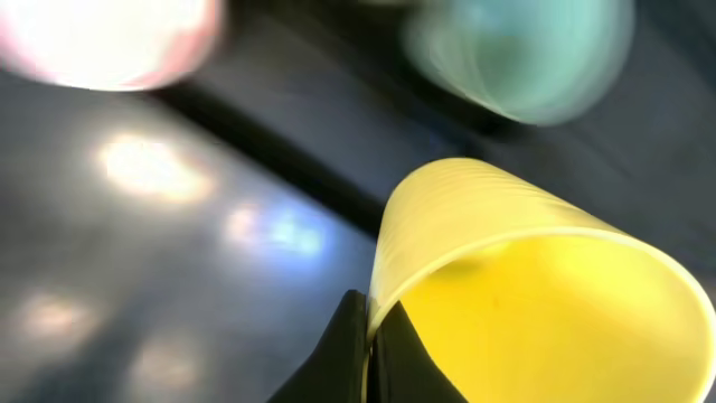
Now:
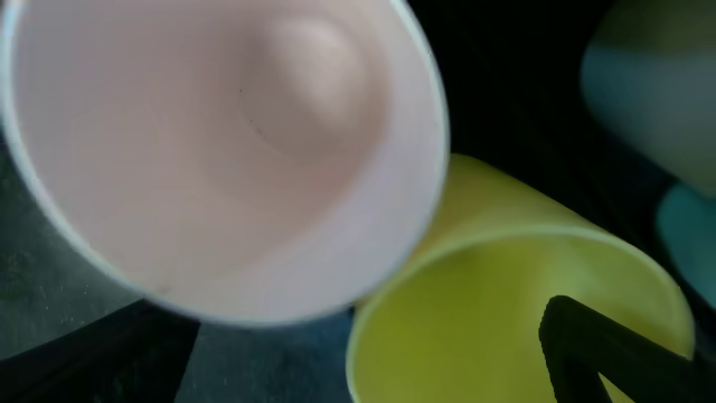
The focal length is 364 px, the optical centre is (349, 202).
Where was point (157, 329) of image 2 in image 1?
on the gripper
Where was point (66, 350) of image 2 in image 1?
on the gripper
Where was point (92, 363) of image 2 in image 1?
on the gripper
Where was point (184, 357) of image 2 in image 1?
on the gripper
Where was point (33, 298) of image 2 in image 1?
out of view
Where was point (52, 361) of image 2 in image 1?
on the gripper
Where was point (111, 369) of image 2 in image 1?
on the gripper
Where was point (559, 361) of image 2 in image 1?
on the gripper
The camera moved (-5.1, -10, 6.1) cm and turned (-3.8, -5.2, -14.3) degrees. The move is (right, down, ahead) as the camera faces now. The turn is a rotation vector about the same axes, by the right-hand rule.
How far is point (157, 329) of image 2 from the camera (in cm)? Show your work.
In image 1: it moves with the camera, so can't triangulate
Depth by eye ≈ 7.9 cm
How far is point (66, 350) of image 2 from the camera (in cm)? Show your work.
In image 1: it moves with the camera, so can't triangulate
Depth by eye ≈ 6.5 cm
